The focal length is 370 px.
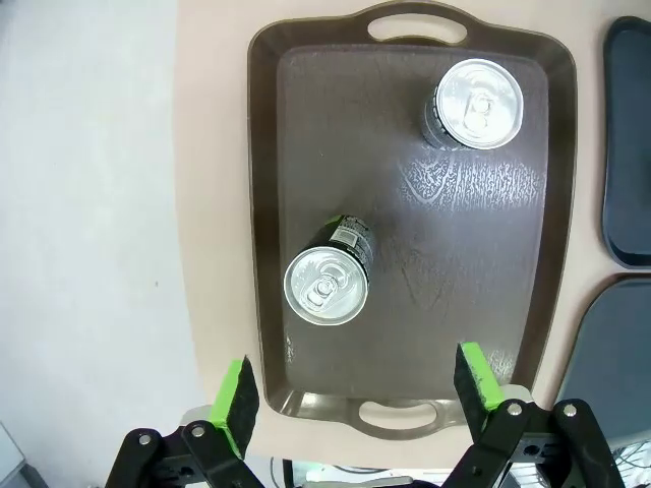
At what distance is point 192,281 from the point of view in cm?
37.4

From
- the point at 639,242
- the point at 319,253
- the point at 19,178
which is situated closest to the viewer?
the point at 319,253

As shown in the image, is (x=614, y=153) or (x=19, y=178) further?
(x=19, y=178)

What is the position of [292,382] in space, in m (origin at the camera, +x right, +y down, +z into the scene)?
(-0.036, 0.148, 0.389)

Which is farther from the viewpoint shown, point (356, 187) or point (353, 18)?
point (356, 187)

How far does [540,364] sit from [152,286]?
16.85 inches

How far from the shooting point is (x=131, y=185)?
1.162 ft

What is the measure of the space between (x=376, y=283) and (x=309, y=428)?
0.208m

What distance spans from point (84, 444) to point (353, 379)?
1.867 ft

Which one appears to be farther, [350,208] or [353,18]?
[350,208]

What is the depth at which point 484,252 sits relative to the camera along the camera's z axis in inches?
12.59

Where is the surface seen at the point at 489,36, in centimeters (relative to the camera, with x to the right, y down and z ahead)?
(13.9, -18.1, 25.4)

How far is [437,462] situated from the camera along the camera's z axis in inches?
15.85

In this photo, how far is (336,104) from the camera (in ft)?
0.993

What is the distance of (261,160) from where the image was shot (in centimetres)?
31.2

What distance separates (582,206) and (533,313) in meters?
0.117

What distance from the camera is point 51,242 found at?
1.298ft

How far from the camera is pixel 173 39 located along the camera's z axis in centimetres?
30.4

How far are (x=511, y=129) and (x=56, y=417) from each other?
81.1 cm

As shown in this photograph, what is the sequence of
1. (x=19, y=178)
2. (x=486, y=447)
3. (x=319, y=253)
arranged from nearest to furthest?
(x=486, y=447), (x=319, y=253), (x=19, y=178)

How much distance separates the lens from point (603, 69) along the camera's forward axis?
25.1 centimetres

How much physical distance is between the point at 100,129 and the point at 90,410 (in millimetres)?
450

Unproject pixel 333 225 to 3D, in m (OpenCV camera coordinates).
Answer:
(0.006, -0.019, 0.293)
